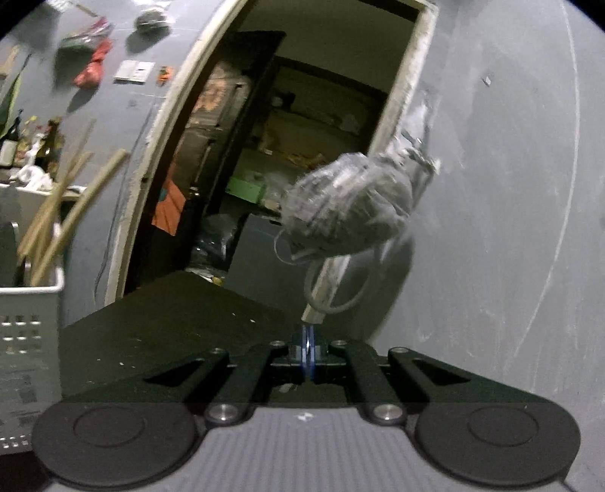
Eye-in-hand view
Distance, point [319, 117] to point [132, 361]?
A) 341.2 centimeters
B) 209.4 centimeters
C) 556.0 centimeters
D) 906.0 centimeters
B) 209.4 centimeters
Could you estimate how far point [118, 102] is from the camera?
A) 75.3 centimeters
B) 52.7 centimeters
A) 75.3 centimeters
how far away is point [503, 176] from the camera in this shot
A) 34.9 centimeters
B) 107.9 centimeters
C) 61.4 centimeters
A) 34.9 centimeters
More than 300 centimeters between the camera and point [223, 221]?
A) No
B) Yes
A) No
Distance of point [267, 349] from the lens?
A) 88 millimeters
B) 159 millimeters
A) 88 millimeters
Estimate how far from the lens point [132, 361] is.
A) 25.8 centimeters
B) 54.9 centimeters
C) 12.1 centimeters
A) 25.8 centimeters
